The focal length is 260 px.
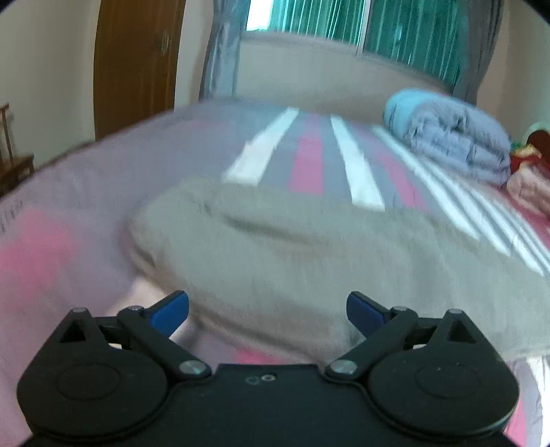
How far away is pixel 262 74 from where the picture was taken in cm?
141.2

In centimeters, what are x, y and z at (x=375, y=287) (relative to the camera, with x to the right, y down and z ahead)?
(9.7, 4.8, 22.2)

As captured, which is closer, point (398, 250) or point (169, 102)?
point (398, 250)

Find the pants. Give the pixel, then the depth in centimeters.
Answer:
(292,261), 23.0 centimeters

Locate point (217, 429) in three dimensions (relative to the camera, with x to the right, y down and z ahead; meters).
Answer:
(-0.011, 0.039, 0.040)

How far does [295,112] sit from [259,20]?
3.236ft

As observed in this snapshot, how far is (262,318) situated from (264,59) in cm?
167.2

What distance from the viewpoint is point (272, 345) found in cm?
16.5

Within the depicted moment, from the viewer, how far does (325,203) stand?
0.320 meters

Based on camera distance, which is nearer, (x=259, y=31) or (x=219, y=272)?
(x=219, y=272)

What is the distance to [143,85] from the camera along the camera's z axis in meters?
1.457

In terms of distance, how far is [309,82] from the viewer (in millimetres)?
1415

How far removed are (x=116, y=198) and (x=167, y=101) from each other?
162.3 centimetres

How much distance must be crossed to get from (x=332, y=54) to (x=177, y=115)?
1221 millimetres

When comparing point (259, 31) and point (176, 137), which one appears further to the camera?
point (259, 31)

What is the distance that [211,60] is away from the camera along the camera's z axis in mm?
1260

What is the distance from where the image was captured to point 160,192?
1.014 ft

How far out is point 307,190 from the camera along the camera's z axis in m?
0.375
